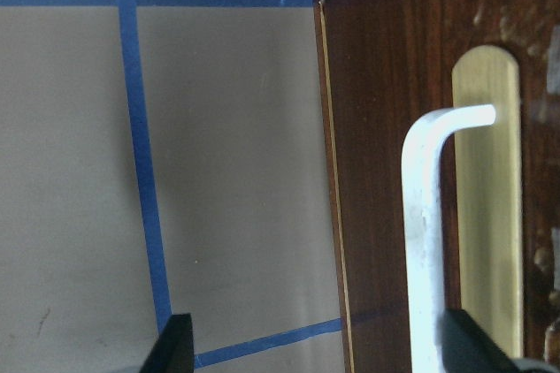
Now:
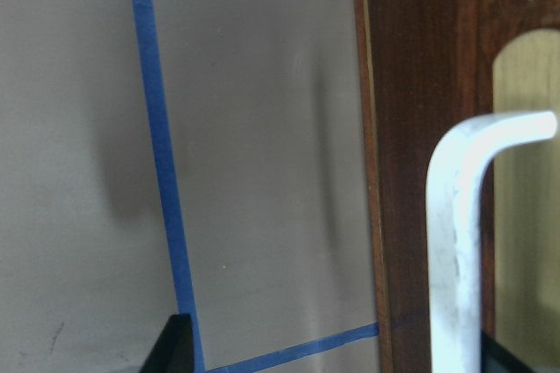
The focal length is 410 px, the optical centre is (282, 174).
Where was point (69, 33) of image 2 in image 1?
[64, 54]
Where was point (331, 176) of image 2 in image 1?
[295, 182]
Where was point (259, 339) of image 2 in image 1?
[228, 330]
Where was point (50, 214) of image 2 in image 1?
[42, 210]
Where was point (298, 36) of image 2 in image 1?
[265, 59]
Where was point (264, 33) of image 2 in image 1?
[234, 56]
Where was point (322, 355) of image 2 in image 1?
[287, 348]
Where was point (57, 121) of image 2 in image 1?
[50, 129]
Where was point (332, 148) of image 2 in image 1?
[295, 157]
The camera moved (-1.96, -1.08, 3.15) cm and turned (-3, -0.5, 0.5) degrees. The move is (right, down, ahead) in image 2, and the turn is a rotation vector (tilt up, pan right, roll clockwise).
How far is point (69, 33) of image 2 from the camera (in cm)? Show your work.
Same point in image 1: (64, 54)
Lens distortion: small
With the camera's turn undone = (64, 54) rotated by (3, 0.5, -0.5) degrees = (64, 33)
Disparity in x = 64 - 69 = -5 px, too small to triangulate
Estimated depth ≈ 20.2 cm
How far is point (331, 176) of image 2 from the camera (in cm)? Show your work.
Same point in image 1: (295, 182)
Lens distortion: small
With the camera's turn undone = (295, 182) rotated by (3, 0.5, -0.5) degrees = (299, 160)
Disparity in x = 299 - 331 = -32 px
Pixels from centre = 299 - 282 = 17 px
Depth = (focal length · move right - pixels from centre · move ahead) / disparity = (410 · (-1.96) - 17 · 3.15) / (-32) = (-803.6 - 53.55) / (-32) = -857.15 / (-32) = 26.8 cm
